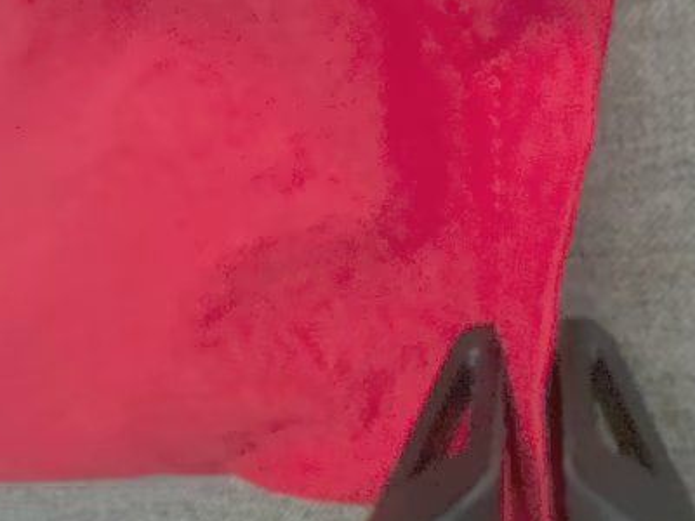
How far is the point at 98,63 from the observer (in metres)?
0.128

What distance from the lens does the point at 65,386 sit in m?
0.139

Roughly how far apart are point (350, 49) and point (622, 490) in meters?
0.063

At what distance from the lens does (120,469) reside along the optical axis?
0.142m

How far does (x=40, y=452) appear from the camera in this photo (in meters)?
0.148

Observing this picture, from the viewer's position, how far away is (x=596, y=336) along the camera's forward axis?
0.092 metres

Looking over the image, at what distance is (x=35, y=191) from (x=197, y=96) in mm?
36

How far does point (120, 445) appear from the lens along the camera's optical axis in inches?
5.38

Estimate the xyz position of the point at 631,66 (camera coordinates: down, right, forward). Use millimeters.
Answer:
(-23, 33, 96)

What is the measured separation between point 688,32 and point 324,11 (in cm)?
4.4

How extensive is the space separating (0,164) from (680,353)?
110 mm

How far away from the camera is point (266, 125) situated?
0.114m

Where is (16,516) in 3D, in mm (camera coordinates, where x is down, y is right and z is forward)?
(46, -59, 166)

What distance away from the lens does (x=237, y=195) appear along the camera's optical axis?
0.384ft

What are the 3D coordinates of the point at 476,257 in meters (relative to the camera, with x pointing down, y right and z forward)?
(0.000, 0.016, 0.107)

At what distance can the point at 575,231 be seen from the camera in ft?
0.324

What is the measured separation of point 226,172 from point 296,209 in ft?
0.037

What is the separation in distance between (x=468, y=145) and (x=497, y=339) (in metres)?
0.026
